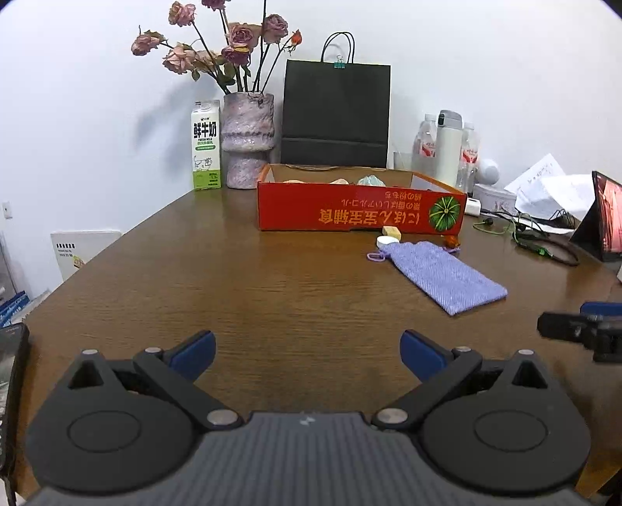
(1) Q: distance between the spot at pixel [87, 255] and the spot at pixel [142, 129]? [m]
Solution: ~0.540 m
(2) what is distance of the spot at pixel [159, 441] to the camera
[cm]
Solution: Around 4.6 cm.
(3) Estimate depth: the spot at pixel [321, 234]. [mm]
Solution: Its depth is about 411 mm.
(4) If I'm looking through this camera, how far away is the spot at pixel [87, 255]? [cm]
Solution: Looks like 88.3 cm.
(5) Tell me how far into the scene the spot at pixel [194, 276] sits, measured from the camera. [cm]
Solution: I'd say 29.1 cm.
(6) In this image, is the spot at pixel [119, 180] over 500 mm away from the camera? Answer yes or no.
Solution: Yes
